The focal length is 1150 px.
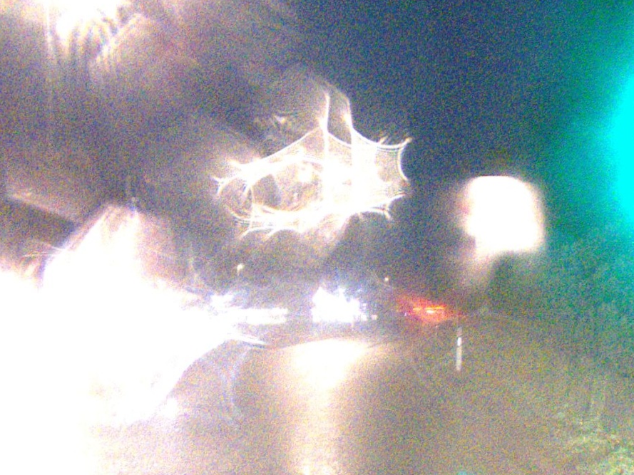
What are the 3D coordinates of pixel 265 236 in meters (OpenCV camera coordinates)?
(-3.05, -0.07, 69.12)

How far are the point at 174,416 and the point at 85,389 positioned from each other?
4.37 metres

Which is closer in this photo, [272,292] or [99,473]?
[99,473]

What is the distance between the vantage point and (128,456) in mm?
12220

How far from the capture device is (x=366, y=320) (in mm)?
68795

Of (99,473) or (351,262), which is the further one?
(351,262)

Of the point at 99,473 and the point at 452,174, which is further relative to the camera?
the point at 452,174

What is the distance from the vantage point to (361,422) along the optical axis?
53.9ft

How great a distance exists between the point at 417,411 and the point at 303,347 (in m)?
50.9

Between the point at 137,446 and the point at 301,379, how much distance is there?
5567 cm

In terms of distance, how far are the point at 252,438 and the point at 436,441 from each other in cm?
227

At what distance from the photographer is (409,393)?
75.4 ft

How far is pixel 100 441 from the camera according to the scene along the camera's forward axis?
13.8 metres

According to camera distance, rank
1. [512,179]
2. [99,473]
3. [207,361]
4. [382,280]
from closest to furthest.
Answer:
1. [99,473]
2. [512,179]
3. [207,361]
4. [382,280]

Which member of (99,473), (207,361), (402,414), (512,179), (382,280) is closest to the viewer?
(99,473)

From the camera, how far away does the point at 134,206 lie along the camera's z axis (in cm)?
3253

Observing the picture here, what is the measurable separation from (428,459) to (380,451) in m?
0.75

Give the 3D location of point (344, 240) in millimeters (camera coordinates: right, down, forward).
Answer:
(1644, 156, 69093)

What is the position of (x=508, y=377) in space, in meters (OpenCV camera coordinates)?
(3.59, 2.50, 21.31)

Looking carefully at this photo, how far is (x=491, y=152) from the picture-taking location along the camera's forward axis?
22.7m

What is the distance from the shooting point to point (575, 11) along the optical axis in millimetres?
8038

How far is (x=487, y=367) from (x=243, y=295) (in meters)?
43.5

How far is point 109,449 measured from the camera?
42.6 feet
